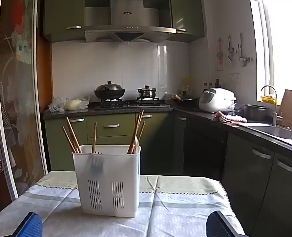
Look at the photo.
Compute the depth of the spot at (x=159, y=216) in camera coordinates. Answer in meters. Leave out the unit.
=> 0.42
How long would a straight line from the spot at (x=40, y=161) to the spot at (x=159, y=216) be? Answer in meters. Leave out the unit.
=> 1.50
From where this photo was taken, how far away is the spot at (x=144, y=199)? Answer in meters. Leave out the unit.
=> 0.49
